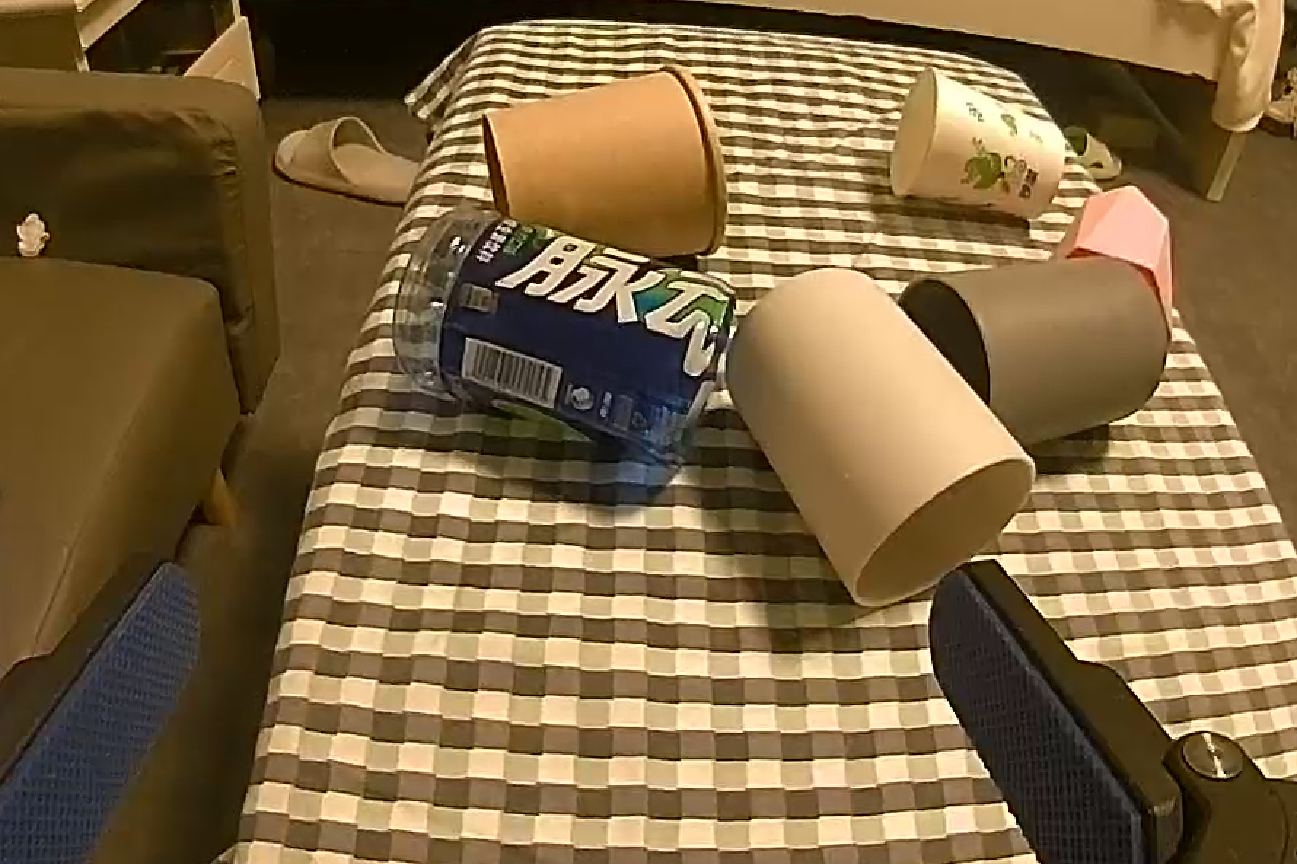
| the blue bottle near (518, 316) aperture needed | 0.062 m |
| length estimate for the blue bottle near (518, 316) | 0.112 m |
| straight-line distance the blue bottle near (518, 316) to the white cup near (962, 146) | 0.256 m |
